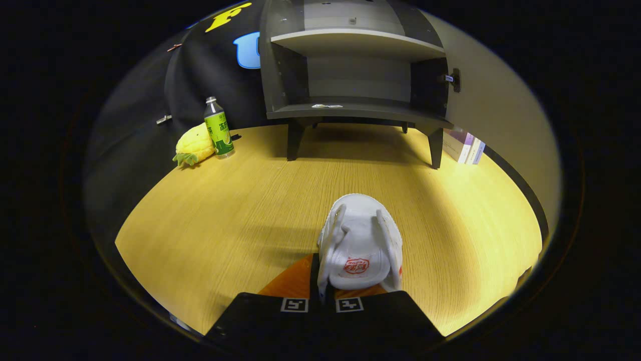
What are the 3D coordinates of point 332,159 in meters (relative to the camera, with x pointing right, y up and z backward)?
(0.017, 0.069, -0.354)

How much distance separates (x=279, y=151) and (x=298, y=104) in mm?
146

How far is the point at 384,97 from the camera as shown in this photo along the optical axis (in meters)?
0.432

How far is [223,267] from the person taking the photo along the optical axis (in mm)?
155

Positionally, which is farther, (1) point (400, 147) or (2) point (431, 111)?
(1) point (400, 147)

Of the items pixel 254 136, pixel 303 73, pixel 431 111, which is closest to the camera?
pixel 431 111

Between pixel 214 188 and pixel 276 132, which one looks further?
pixel 276 132

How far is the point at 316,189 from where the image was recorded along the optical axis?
27.5cm

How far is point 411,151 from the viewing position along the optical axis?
386mm

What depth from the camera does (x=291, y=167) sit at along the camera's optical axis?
33.7 cm

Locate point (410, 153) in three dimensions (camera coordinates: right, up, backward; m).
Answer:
(0.224, 0.101, -0.377)

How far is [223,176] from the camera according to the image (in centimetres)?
32.3

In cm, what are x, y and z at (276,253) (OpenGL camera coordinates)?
(-5.8, -9.2, -17.7)

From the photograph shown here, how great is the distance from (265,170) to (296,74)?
0.987 feet

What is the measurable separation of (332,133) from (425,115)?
0.305 metres

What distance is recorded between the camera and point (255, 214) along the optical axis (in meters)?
0.232

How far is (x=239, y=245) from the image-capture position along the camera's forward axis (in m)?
0.184

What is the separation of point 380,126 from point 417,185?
0.387 meters

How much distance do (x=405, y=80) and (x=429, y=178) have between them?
1.248ft

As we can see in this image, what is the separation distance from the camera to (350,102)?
1.077ft

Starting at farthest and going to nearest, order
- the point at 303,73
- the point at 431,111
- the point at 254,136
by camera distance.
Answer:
the point at 254,136, the point at 303,73, the point at 431,111

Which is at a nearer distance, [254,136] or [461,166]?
[461,166]

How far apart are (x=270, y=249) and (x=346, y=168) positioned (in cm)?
22.3
